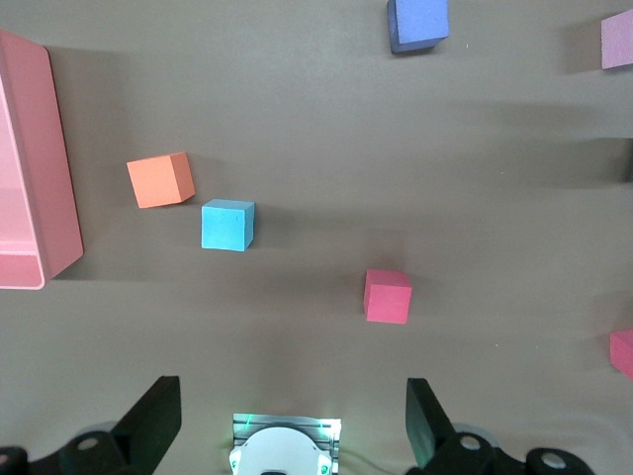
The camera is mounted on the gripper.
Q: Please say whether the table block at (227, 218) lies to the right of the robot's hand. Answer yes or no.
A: no
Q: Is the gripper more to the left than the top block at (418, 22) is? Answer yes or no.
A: yes
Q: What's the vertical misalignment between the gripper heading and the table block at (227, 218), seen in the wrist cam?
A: Should be 6.3 centimetres up.
